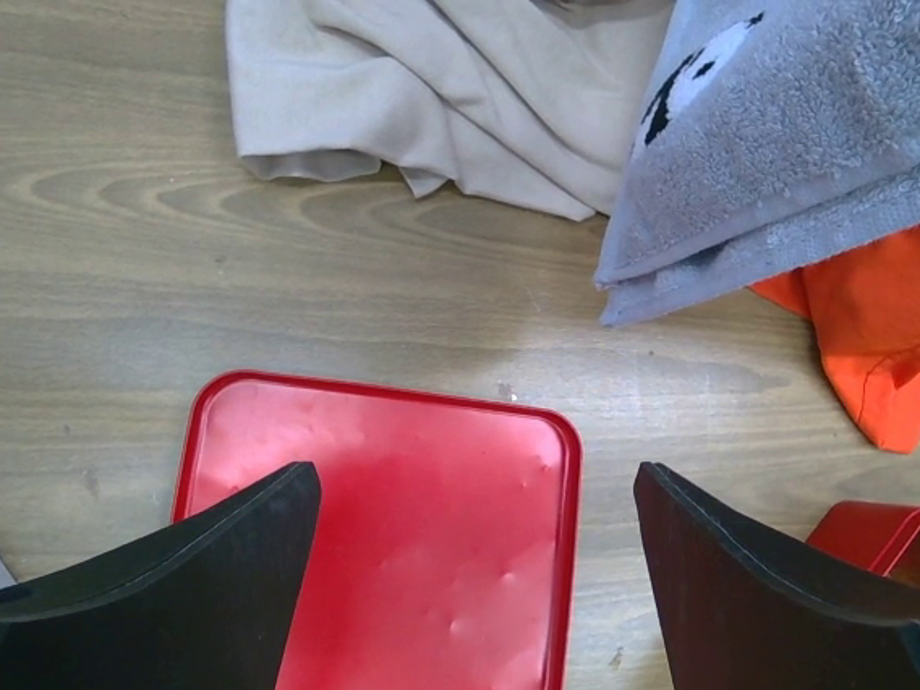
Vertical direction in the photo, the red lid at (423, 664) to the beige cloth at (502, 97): up.
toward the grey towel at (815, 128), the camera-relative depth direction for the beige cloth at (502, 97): closer
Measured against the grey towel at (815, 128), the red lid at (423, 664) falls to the left in the image.
